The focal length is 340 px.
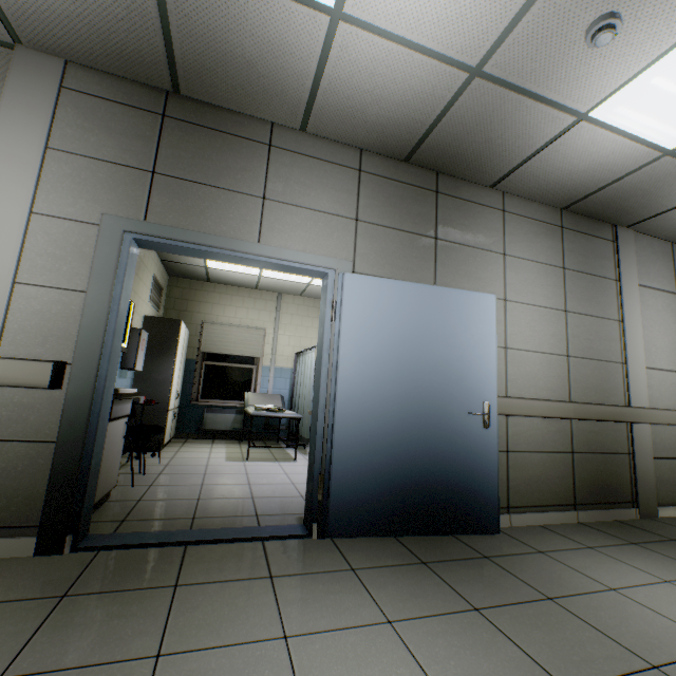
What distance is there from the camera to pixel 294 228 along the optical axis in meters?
2.81

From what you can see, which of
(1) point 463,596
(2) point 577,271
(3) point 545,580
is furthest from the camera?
(2) point 577,271

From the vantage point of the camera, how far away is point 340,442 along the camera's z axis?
2570 millimetres

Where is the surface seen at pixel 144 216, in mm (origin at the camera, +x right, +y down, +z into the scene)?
(-1413, -890, 2465)

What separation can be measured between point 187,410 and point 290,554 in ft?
17.8

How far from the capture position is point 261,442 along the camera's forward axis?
7.03 meters

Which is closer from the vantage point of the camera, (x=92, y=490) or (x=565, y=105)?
(x=92, y=490)

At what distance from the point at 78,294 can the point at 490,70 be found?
317 cm

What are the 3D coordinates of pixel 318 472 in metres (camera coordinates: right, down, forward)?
(-0.15, 1.03, 2.59)

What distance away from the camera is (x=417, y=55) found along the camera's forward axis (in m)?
2.23

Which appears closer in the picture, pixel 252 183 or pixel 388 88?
pixel 388 88

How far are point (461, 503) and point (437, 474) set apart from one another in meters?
0.30

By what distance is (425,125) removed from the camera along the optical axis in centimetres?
279

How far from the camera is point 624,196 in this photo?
3533 millimetres

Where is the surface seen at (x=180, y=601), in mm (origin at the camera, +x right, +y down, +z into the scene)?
(-777, 1297, 1663)

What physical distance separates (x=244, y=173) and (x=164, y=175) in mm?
595

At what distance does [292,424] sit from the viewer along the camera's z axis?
6.85 metres

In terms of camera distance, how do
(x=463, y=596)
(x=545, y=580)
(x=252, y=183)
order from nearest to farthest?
1. (x=463, y=596)
2. (x=545, y=580)
3. (x=252, y=183)

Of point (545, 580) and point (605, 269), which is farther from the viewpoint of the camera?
point (605, 269)

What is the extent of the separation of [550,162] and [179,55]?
3.17 metres

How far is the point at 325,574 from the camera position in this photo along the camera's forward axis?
79.1 inches

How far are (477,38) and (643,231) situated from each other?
3.61 m

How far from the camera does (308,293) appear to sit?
7.64 metres
